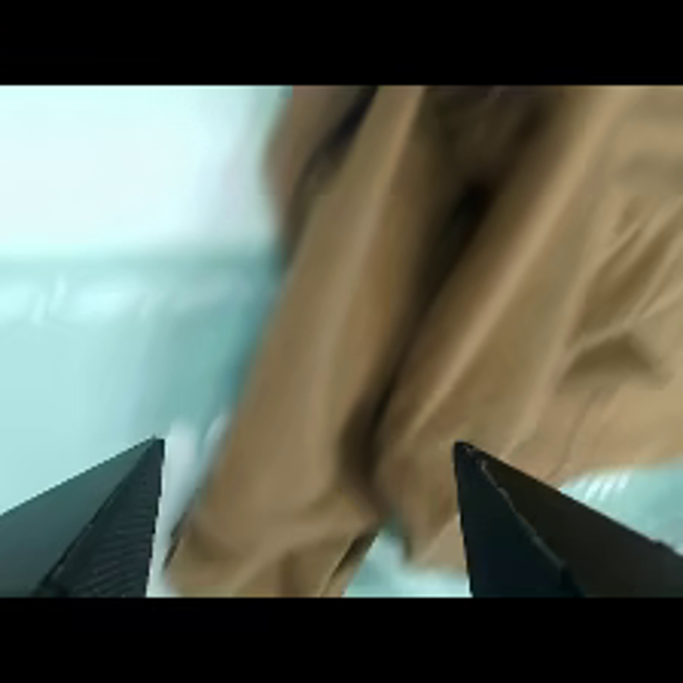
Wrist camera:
the spot at 68,269 distance from viewpoint ... 22.2 centimeters.
depth at the spot at 28,410 ... 23.2 centimeters.
the spot at 190,388 vs the spot at 44,157 depth delta ... 5.9 centimeters.
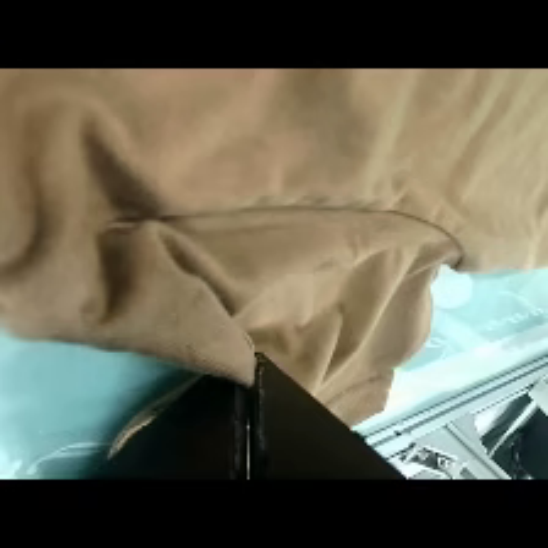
the spot at 407,431 distance from viewpoint ... 37.9 centimeters.
depth at the spot at 431,373 ... 35.4 centimeters.
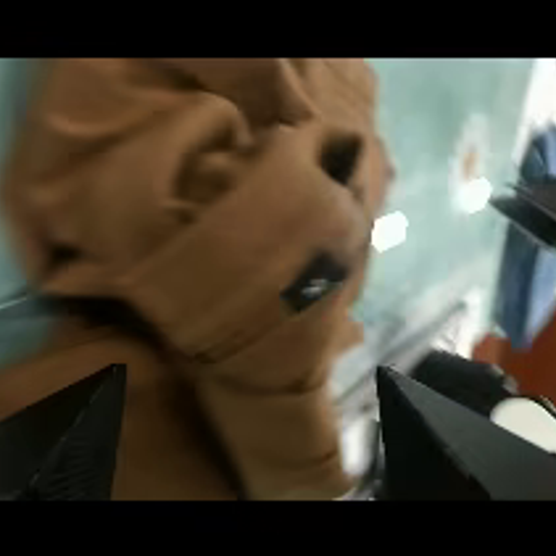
the spot at 407,322 distance from viewpoint ... 61.1 centimeters.
depth at the spot at 22,270 ... 23.3 centimeters.
